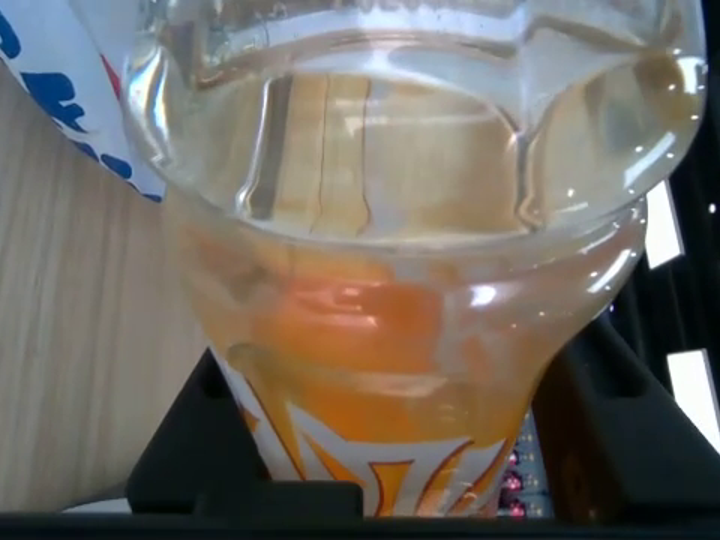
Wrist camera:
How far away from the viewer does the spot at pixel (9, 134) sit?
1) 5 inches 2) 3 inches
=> 1) 5 inches
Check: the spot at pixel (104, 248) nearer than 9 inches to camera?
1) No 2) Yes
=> 2) Yes
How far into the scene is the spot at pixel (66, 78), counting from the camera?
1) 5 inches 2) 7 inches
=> 1) 5 inches
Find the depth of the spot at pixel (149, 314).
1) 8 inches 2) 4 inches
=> 1) 8 inches
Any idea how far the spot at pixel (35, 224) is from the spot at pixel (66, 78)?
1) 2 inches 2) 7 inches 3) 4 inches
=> 1) 2 inches
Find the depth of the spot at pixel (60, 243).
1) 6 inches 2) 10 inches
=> 1) 6 inches
